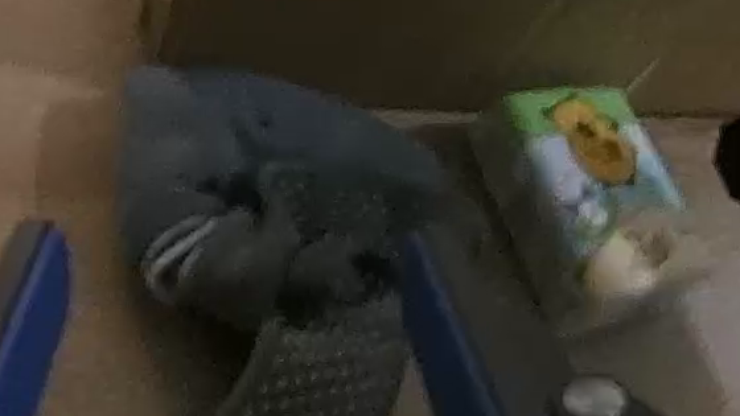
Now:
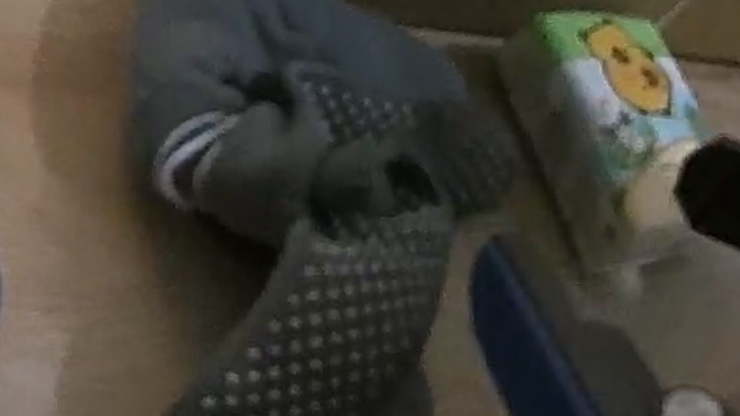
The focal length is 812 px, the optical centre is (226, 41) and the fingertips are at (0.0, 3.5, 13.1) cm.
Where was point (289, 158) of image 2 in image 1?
[263, 257]
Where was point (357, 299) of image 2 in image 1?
[322, 383]
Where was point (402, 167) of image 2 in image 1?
[368, 258]
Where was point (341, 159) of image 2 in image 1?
[310, 254]
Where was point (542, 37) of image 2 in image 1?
[508, 117]
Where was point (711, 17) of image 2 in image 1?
[679, 77]
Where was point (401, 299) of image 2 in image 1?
[363, 382]
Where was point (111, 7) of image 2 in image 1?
[102, 112]
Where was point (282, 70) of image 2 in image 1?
[257, 171]
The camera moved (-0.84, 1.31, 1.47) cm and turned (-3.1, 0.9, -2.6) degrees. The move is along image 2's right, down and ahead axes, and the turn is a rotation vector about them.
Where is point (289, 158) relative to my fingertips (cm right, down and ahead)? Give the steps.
Same point in image 1: (263, 257)
Lens distortion: too large to triangulate
Depth: about 13.3 cm
Right of the camera = (x - centre x) * depth / focal length = (289 - 226) * 13.3 / 812 = 1.0 cm
Down from the camera = (y - centre y) * depth / focal length = (158 - 41) * 13.3 / 812 = 1.9 cm
Offset = (right, down, depth) - fingertips = (1.0, 1.9, 13.3) - (0.0, 3.5, 13.1) = (1.0, -1.6, 0.2) cm
Between the fingers? maybe
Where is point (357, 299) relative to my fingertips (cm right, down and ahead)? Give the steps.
Same point in image 1: (322, 383)
Lens distortion: large, but it has little effect on this depth
Corrected for the turn = (322, 383) rotated by (3.1, -0.9, 2.6) degrees = (293, 335)
Shift in x = 293 - 357 = -64 px
Pixels from centre = 293 - 226 = 67 px
Depth = (focal length * move right - pixels from centre * move ahead) / shift = (812 * (-0.84) - 67 * 1.47) / (-64) = (-682.08 - 98.49) / (-64) = -780.57 / (-64) = 12.2 cm
Right of the camera: about 2.1 cm
Down from the camera: about 4.1 cm
Offset = (right, down, depth) - fingertips = (2.1, 4.1, 12.2) - (0.0, 3.5, 13.1) = (2.1, 0.6, -0.9) cm
Between the fingers? maybe
